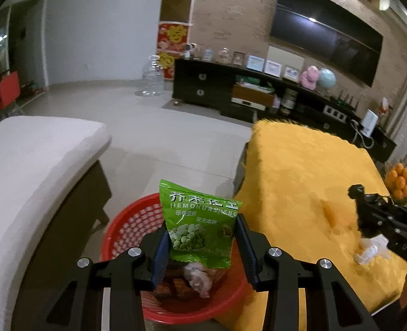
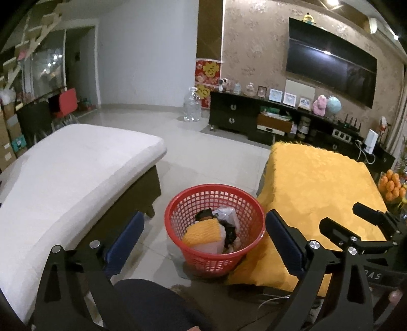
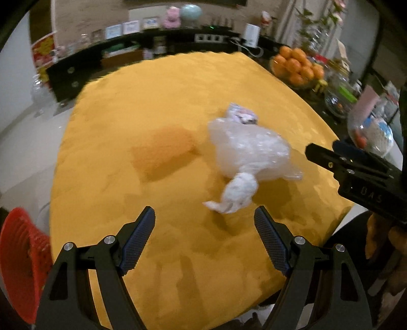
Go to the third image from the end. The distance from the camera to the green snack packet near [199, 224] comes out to 0.103 metres.
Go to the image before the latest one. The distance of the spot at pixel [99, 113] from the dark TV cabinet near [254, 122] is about 2.823 metres.
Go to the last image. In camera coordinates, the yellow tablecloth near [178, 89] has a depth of 0.311 metres.
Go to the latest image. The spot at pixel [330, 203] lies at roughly 0.184 metres from the camera.
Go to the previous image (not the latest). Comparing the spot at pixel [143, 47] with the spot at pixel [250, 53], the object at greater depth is the spot at pixel [143, 47].
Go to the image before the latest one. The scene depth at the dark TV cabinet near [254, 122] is 1.461 metres.
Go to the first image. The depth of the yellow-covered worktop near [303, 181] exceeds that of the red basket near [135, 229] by 0.104 metres.
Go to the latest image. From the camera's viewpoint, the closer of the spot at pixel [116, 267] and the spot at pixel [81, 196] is the spot at pixel [116, 267].
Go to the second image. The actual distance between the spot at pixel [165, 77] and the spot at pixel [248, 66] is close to 1.211 metres.
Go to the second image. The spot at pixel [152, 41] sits 1.695 metres from the camera.
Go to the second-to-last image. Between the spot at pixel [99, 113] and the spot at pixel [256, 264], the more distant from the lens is the spot at pixel [99, 113].
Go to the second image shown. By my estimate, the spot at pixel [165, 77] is 1.998 metres from the camera.
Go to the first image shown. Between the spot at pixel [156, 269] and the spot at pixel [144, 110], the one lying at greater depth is the spot at pixel [144, 110].
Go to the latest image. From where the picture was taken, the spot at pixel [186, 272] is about 0.128 metres away.
